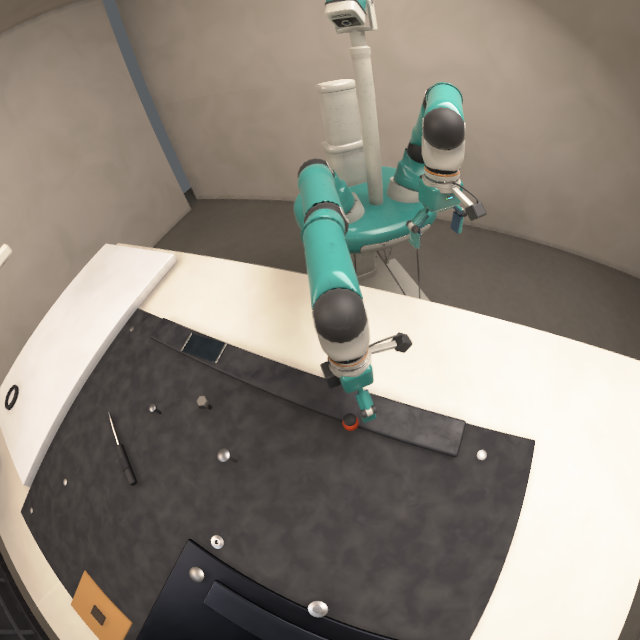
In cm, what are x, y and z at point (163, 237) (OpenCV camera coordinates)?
(-158.3, -83.5, 265.8)

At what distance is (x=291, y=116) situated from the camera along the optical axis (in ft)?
6.056

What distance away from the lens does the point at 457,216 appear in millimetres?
533

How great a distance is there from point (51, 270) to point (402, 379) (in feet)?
8.507

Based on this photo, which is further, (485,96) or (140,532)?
(485,96)

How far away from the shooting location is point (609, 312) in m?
1.307

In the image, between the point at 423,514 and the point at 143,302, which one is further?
the point at 143,302

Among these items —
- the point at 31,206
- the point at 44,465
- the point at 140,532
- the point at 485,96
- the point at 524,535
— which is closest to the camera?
the point at 524,535

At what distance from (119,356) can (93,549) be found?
23.79 inches

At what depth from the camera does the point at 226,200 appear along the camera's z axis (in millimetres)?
2831

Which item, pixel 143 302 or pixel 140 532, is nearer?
pixel 140 532

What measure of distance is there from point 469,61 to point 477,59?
5.0 centimetres

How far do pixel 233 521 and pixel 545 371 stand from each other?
0.771m

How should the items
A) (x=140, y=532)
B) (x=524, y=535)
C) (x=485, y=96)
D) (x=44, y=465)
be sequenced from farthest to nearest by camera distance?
(x=485, y=96) → (x=44, y=465) → (x=140, y=532) → (x=524, y=535)

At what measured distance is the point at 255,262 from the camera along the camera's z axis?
2.100 metres

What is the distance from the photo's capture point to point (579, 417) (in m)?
0.474

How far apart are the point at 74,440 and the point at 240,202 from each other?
259.1cm

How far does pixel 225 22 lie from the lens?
1281mm

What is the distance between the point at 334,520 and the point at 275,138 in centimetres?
244.4

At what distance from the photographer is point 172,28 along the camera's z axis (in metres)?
1.351

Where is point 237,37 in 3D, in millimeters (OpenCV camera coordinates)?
(-584, -1999, 1379)

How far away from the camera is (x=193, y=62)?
1619 mm

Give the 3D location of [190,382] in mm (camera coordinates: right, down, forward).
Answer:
(-335, 162, 713)
